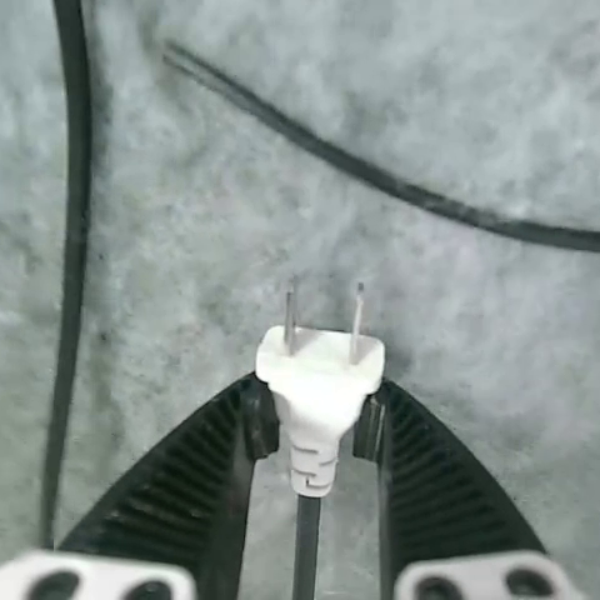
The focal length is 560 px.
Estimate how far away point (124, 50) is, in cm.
10.5
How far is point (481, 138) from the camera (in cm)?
10.3
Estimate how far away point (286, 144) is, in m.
0.108
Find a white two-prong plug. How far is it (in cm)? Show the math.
Location: (321, 374)
Opposite edges: (257, 356), (361, 404)
Size in the image = √((361 - 257)² + (404 - 356)²) = 115 px
Physical size ≈ 2.5 cm
Depth = focal length × physical size / size in the image = 560 × 2.5 / 115 = 12.2 cm
